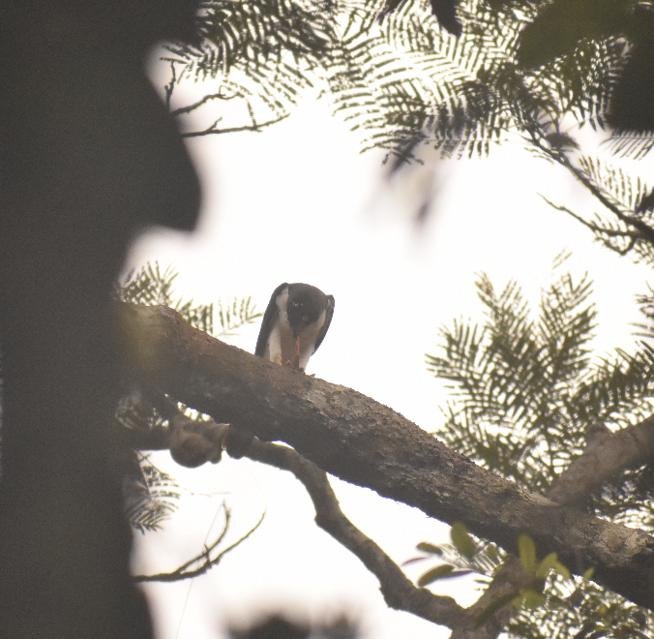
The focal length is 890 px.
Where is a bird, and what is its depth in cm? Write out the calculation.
Location: (294, 324)
Opposite edges: (275, 361), (314, 287)
Size in the image = √((314 − 275)² + (361 − 287)²) = 84 px
True size ≈ 16.0 cm
Distance from the camera = focal length × true size ÷ size in the image = 890 × 16.0 ÷ 84 = 169.5 cm
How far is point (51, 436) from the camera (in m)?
0.706
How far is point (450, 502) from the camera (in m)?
1.088
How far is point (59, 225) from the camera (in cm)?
70.1
